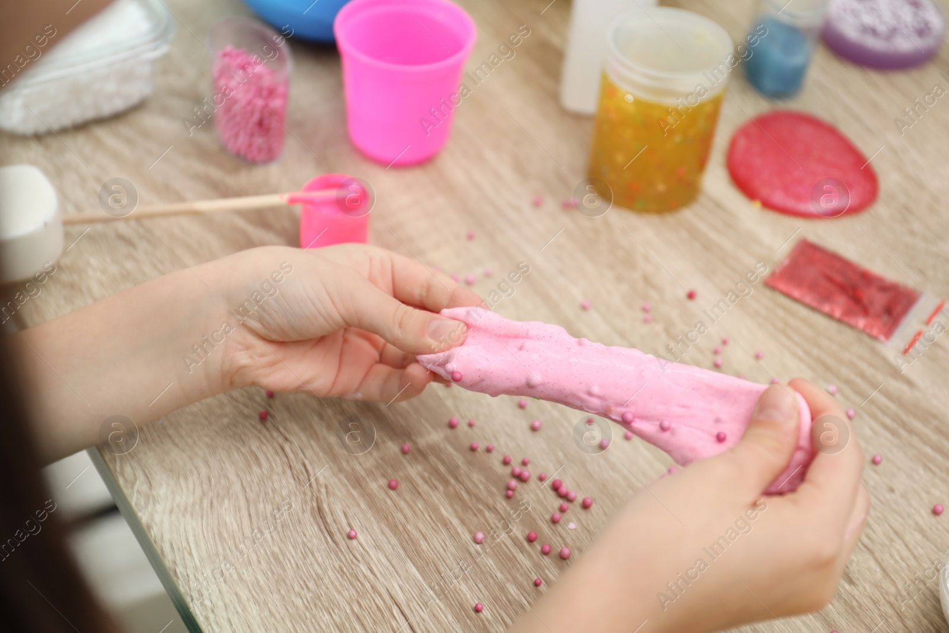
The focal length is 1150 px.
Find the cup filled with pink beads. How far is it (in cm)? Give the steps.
Location: (250, 87)
Edges: (242, 19), (257, 161)
Apparent size = √((257 − 242)² + (161 − 19)²) = 143 px
True size ≈ 5.8 cm
Depth = focal length × true size ÷ apparent size = 1150 × 5.8 ÷ 143 = 46.6 cm
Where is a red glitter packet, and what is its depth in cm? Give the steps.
Location: (847, 290)
Edges: (778, 266), (928, 321)
Apparent size = √((928 − 778)² + (321 − 266)²) = 160 px
True size ≈ 6.2 cm
Depth = focal length × true size ÷ apparent size = 1150 × 6.2 ÷ 160 = 44.6 cm
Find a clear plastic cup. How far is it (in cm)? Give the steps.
Location: (659, 107)
Edges: (639, 210), (678, 9)
Apparent size = √((678 − 639)² + (210 − 9)²) = 205 px
True size ≈ 8.1 cm
Depth = focal length × true size ÷ apparent size = 1150 × 8.1 ÷ 205 = 45.4 cm
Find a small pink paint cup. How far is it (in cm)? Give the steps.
Location: (334, 212)
Edges: (300, 237), (369, 187)
Apparent size = √((369 − 300)² + (237 − 187)²) = 85 px
True size ≈ 3.2 cm
Depth = focal length × true size ÷ apparent size = 1150 × 3.2 ÷ 85 = 43.3 cm
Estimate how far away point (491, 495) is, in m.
0.38
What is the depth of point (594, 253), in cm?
45.3
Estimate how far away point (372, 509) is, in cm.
37.4
